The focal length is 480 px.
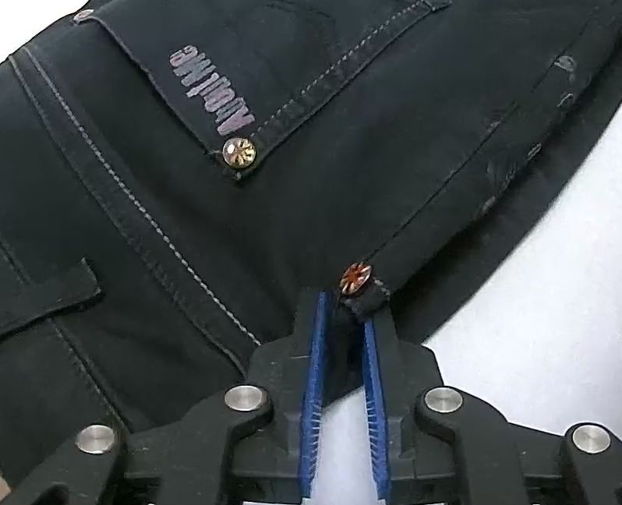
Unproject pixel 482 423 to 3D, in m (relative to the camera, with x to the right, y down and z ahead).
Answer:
(0.027, 0.028, 0.072)

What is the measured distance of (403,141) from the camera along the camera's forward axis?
0.473 ft

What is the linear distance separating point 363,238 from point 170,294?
2.18 inches

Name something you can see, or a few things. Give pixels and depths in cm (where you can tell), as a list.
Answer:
- round metal stud [239,150]: 13.9 cm
- copper rivet [355,277]
- back pocket [277,64]: 14.9 cm

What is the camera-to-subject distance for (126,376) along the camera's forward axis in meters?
0.121

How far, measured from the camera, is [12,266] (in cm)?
12.9

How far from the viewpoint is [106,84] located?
14.4cm

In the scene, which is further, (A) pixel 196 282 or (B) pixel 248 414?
(A) pixel 196 282

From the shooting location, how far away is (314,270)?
13.4 cm

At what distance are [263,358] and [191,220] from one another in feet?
0.178

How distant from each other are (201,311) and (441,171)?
0.265 feet

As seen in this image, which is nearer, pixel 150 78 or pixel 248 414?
pixel 248 414

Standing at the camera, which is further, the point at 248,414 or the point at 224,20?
the point at 224,20

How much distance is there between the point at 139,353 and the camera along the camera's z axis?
124 millimetres

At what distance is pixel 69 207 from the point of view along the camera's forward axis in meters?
0.135

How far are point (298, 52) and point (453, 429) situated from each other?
126 mm

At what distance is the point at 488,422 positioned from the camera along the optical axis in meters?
0.072

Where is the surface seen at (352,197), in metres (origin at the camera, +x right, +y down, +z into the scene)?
(0.012, -0.016, 0.139)
